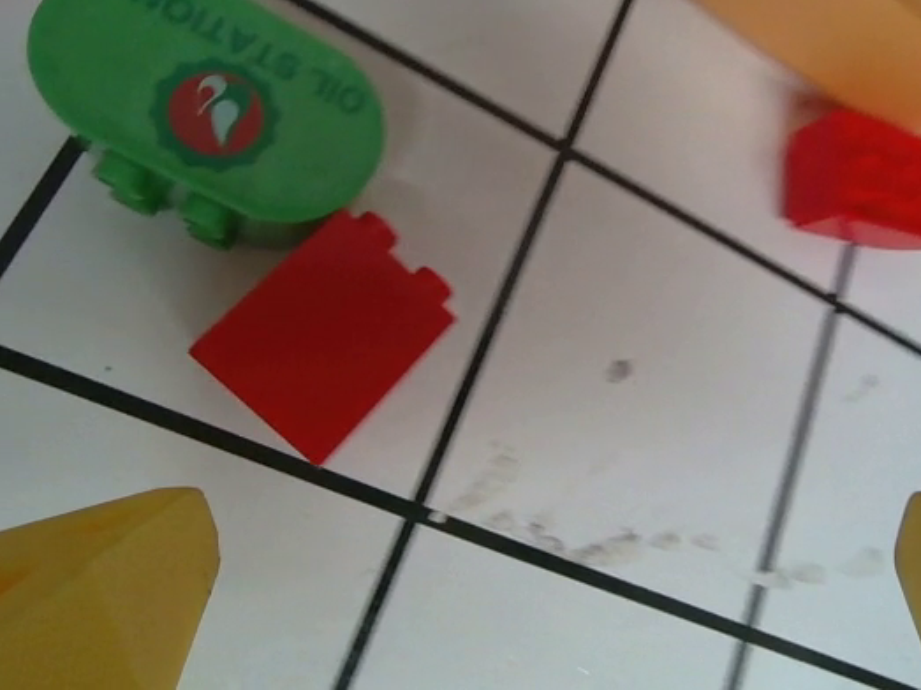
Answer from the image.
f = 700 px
### With respect to the image's vertical axis, is the red brick at pixel (x=321, y=335) displaced down or up from the orange tray at pixel (x=832, y=4)?
down

### The orange tray at pixel (x=832, y=4) stays put; if you carried the red brick at pixel (x=321, y=335) there, would you move it right or left across the image?
right

### Moving the gripper 0.09 m ahead, are its fingertips carried past the red brick at pixel (x=321, y=335)?
Yes.

